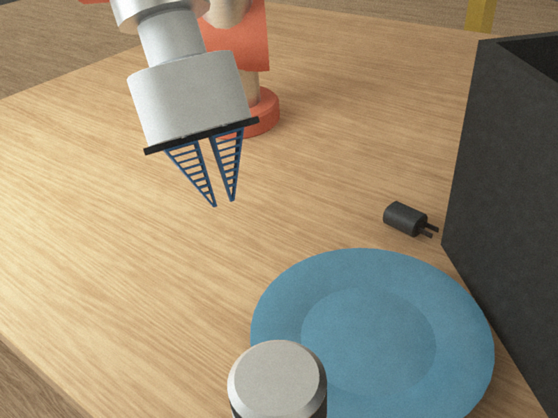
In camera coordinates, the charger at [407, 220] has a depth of 0.530 metres.
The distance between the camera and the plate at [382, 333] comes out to 0.436 metres.
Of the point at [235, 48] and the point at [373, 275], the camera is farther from the point at [235, 48].
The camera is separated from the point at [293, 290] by 0.472 metres.
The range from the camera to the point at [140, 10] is 0.368 metres.
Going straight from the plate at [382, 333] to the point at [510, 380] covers 0.106 metres.
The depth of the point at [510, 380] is 0.396 metres.
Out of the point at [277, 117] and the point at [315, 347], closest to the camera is the point at [315, 347].
